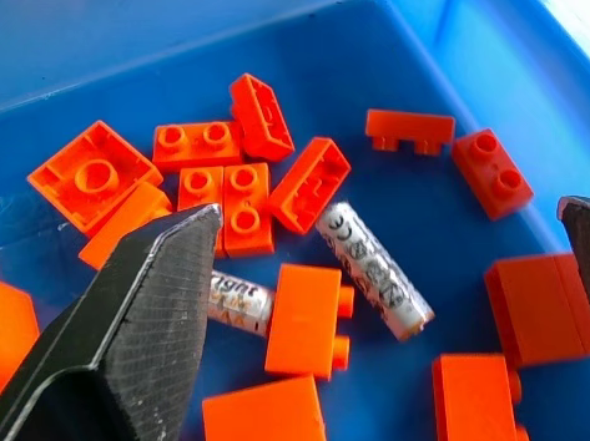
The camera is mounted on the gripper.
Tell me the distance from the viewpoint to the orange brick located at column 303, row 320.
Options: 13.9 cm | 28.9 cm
13.9 cm
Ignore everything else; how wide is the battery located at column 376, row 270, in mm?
13 mm
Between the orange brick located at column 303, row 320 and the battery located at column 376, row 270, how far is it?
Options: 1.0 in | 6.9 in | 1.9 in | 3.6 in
1.0 in
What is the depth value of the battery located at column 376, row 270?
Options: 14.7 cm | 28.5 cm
14.7 cm
